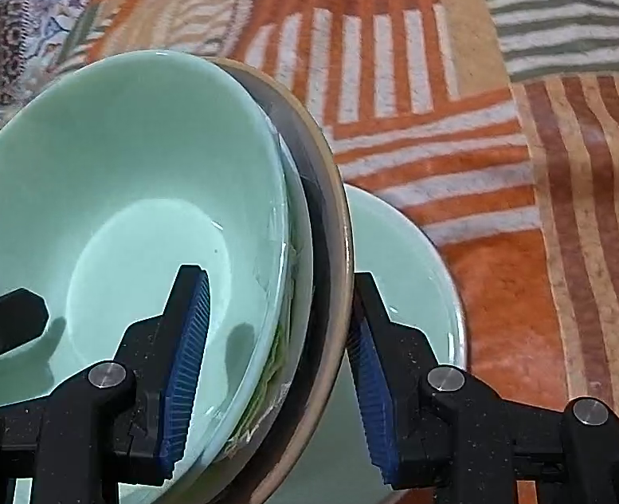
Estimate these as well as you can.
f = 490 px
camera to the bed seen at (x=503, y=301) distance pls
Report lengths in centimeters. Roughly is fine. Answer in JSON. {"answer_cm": 24}
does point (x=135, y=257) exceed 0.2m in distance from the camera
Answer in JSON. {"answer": false}
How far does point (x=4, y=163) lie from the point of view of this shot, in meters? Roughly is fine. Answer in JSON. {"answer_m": 0.15}
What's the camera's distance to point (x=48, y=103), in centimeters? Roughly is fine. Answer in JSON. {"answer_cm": 15}
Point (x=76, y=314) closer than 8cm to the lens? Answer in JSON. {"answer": false}
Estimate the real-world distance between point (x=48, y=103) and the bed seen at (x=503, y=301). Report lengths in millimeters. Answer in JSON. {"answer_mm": 220}
